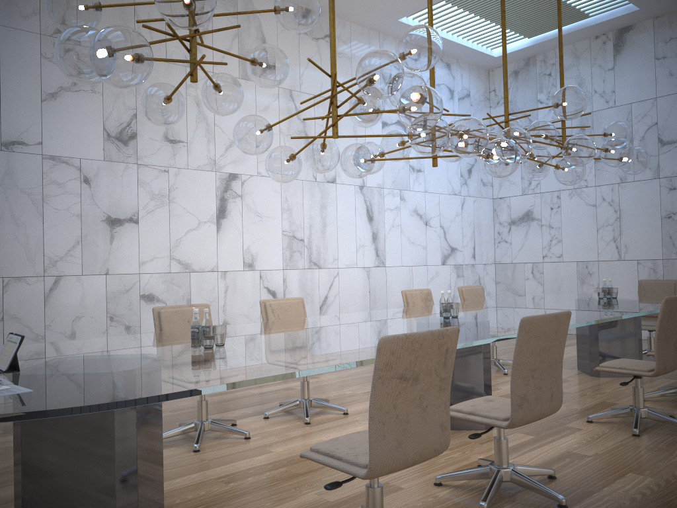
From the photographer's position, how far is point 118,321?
648 cm

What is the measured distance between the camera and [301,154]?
8249 mm

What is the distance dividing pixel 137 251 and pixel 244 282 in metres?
1.46

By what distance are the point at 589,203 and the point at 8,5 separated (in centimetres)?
868

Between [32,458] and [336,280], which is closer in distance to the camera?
[32,458]

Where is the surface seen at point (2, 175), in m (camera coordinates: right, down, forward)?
(-3.31, -0.77, 5.79)

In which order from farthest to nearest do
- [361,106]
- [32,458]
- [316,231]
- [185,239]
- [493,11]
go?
1. [493,11]
2. [316,231]
3. [185,239]
4. [361,106]
5. [32,458]

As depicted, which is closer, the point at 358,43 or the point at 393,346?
the point at 393,346

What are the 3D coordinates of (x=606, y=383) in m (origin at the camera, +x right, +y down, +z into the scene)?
(2.75, 1.33, 6.02)

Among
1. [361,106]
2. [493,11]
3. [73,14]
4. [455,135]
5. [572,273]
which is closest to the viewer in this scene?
[73,14]

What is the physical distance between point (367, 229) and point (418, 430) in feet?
22.0

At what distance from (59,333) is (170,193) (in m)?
1.98

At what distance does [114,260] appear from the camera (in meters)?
6.47

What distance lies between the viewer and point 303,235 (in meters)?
8.22

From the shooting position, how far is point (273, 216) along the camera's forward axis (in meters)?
7.90

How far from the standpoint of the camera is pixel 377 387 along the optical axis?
2.29 metres

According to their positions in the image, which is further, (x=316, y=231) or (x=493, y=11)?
(x=493, y=11)

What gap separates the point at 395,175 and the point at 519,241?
297 cm

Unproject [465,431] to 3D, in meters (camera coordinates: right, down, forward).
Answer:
(0.95, 1.34, 4.42)

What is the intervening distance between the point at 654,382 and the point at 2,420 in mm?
6025

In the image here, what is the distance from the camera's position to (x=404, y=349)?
2328 millimetres

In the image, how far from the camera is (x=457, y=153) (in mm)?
4084

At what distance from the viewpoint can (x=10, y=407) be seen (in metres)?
1.92
